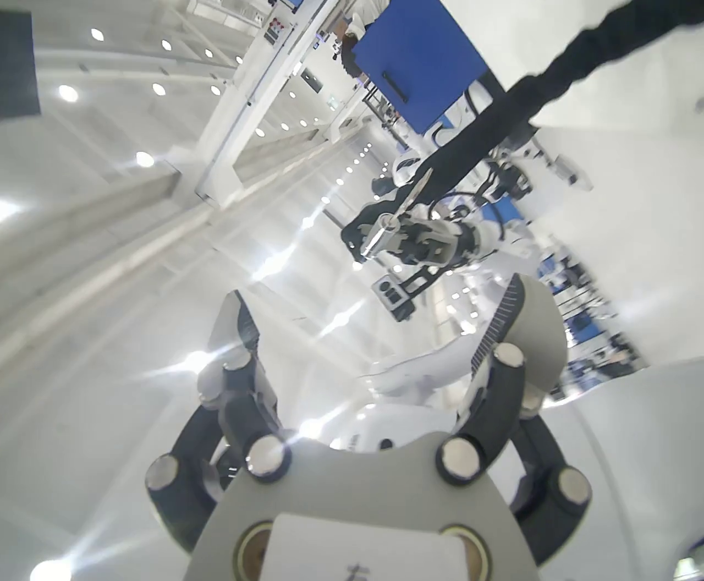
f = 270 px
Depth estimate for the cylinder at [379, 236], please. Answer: Close to 277 mm.
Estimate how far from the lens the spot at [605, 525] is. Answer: 244 mm.
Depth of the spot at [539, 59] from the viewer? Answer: 356 mm or so.
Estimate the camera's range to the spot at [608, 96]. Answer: Roughly 278 mm from the viewpoint.
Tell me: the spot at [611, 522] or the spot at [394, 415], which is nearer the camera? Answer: The spot at [611, 522] is closest.
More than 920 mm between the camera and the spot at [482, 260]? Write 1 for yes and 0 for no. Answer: 0
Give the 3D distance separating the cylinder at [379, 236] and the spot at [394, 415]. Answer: I get 331 mm.
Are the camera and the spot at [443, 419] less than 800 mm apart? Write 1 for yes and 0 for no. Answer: 1
